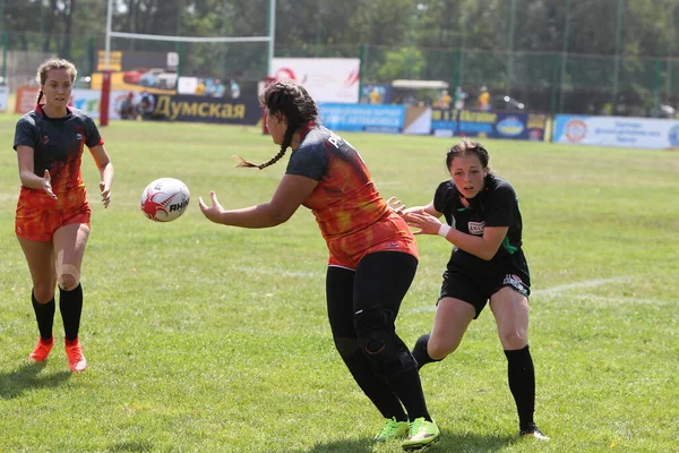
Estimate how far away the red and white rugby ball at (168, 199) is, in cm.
582.8
